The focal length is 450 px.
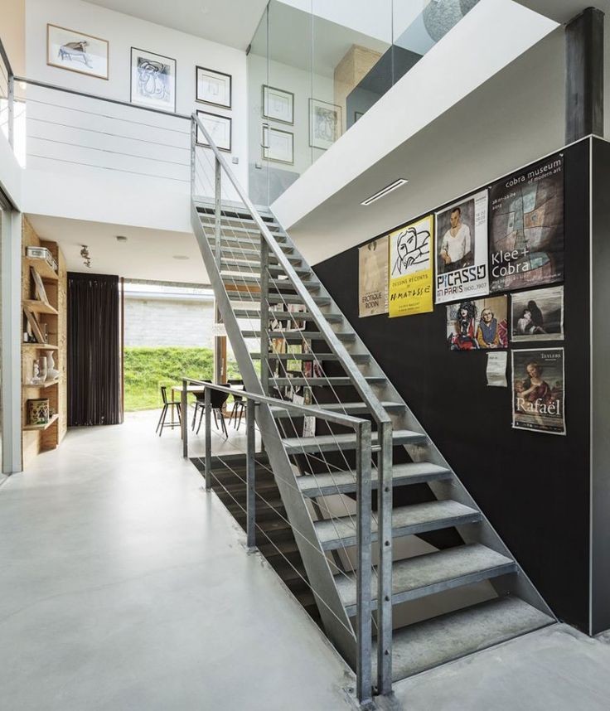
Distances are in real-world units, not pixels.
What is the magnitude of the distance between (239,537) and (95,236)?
4.31 meters

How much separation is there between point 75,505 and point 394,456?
8.04 ft

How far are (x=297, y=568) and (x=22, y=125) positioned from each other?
6426mm

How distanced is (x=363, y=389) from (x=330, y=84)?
4.13 m

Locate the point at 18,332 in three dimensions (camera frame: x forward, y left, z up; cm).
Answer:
(433, 276, 22)

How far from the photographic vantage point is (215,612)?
1977 mm

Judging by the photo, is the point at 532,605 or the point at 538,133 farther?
the point at 538,133

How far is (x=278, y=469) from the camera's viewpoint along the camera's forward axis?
253 centimetres

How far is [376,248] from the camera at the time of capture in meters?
3.30

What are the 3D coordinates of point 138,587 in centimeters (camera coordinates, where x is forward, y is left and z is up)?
(220, 81, -114)

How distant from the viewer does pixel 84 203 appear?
4.80m

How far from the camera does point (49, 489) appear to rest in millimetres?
3879

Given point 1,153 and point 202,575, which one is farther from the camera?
point 1,153

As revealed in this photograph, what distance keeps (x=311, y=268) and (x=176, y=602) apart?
3132 mm

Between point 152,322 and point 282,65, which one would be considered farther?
point 152,322

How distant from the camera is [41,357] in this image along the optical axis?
5504 mm

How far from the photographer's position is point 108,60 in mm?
6152

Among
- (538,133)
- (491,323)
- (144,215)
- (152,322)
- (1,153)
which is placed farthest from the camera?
(152,322)

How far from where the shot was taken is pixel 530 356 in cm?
207

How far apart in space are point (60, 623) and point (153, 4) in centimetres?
734

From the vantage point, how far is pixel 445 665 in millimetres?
1654

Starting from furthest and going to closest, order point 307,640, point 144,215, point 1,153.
1. point 144,215
2. point 1,153
3. point 307,640

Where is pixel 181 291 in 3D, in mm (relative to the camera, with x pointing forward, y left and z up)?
(10258, 2812, 1468)
